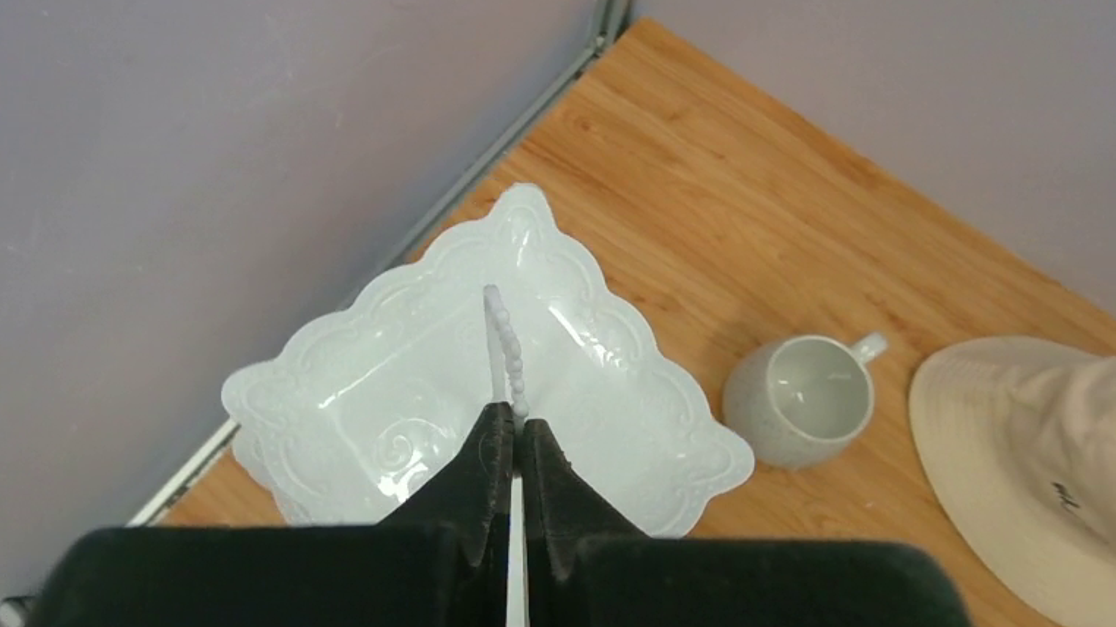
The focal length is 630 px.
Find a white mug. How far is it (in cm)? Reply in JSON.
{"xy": [797, 391], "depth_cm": 47.8}
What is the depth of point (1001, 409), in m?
0.488
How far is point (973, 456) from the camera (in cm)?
50.4
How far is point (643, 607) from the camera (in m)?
0.031
